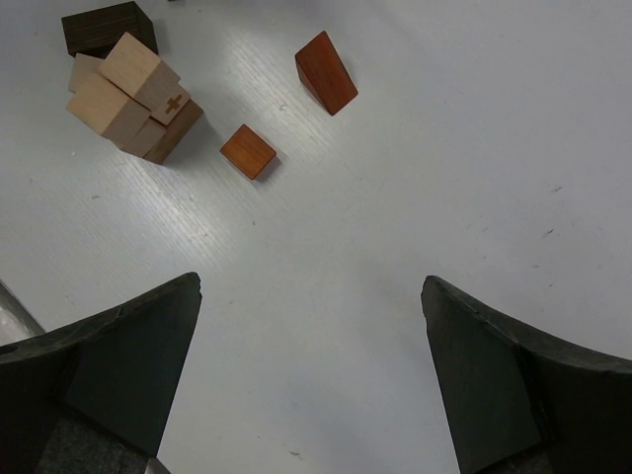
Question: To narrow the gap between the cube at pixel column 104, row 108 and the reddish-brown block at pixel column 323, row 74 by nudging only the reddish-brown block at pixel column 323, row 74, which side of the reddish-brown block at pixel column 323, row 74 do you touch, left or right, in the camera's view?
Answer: right

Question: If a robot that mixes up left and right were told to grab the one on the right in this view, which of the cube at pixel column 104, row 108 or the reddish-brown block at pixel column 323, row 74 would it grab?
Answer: the cube

